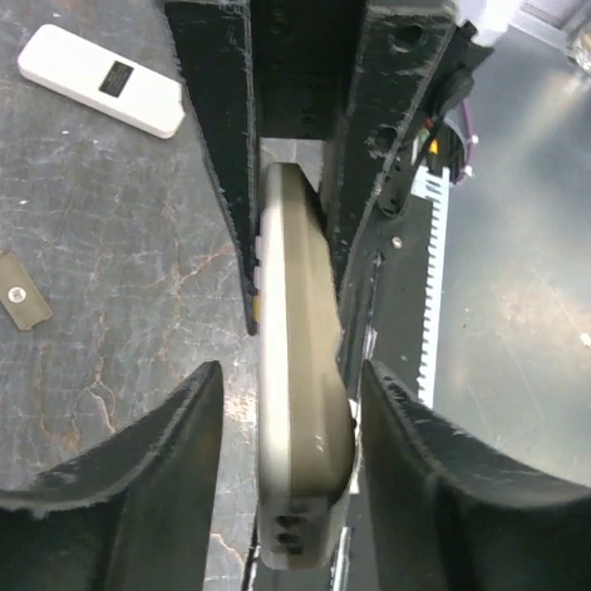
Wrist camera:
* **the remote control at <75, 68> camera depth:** 17.3 inches
